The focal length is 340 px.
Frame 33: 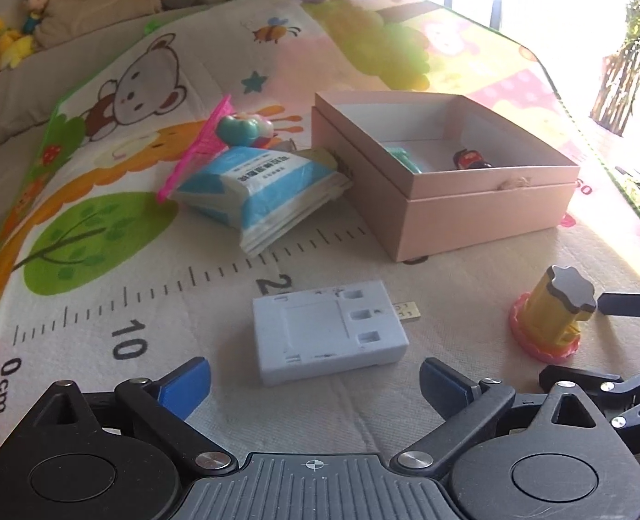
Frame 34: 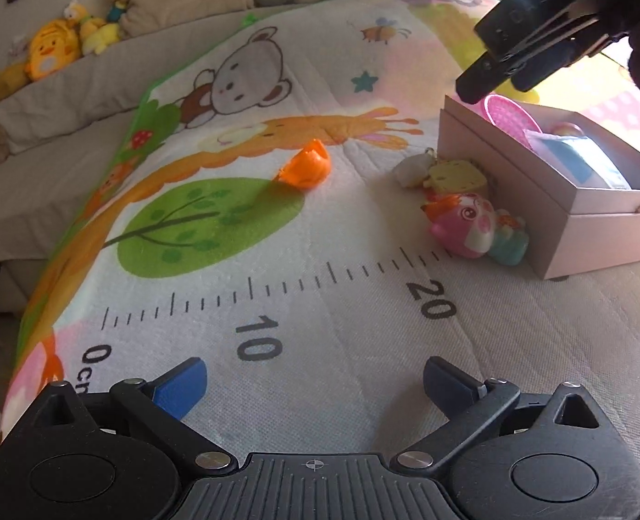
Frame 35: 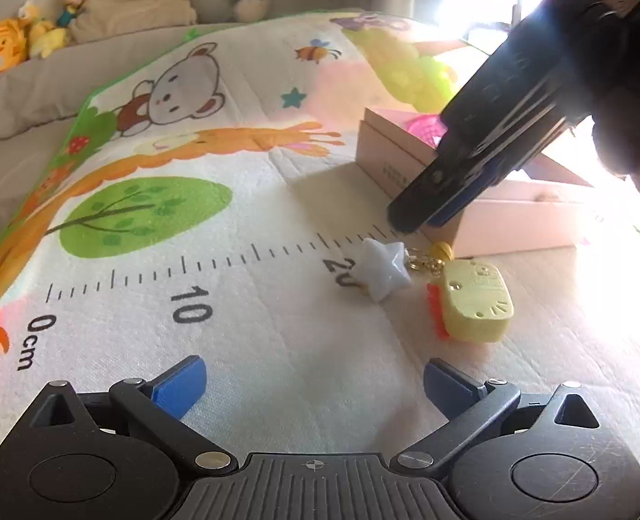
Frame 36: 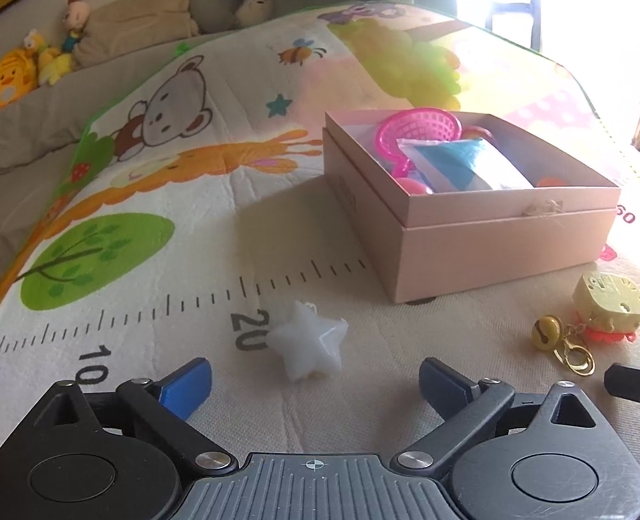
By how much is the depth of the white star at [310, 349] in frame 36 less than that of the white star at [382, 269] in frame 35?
1.8 inches
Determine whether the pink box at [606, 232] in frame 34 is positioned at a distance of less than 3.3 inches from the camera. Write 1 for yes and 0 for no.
0
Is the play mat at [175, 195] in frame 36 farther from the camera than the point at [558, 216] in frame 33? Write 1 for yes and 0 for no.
1
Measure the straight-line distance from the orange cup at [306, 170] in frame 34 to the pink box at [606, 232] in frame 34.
approximately 9.2 inches
